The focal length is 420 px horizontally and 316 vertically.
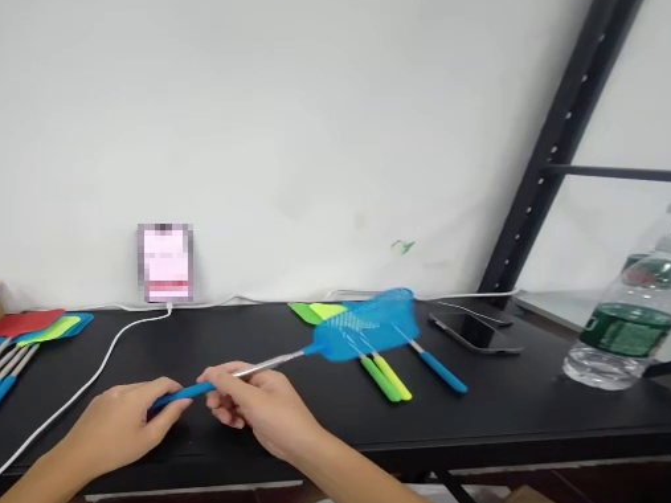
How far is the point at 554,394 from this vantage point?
0.595 metres

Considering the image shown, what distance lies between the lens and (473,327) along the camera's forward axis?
0.979 m

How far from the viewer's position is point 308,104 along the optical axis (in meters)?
0.674

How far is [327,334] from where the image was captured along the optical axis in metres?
0.414

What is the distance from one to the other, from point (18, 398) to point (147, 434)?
209 mm

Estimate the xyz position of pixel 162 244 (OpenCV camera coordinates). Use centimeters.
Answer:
(-27.6, -1.9, 64.8)

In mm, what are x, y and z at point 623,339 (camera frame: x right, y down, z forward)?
(292, 130, 562)

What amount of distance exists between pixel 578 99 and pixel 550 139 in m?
0.069

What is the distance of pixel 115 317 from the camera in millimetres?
640

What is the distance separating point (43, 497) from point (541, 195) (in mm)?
859

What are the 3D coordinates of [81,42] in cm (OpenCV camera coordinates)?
(-34.2, -38.1, 54.6)

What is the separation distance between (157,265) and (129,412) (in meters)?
0.382

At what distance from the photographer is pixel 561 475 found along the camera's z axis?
1336 mm

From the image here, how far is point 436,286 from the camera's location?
0.870m

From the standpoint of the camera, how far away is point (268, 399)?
0.350 meters

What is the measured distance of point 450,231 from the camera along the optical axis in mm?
833
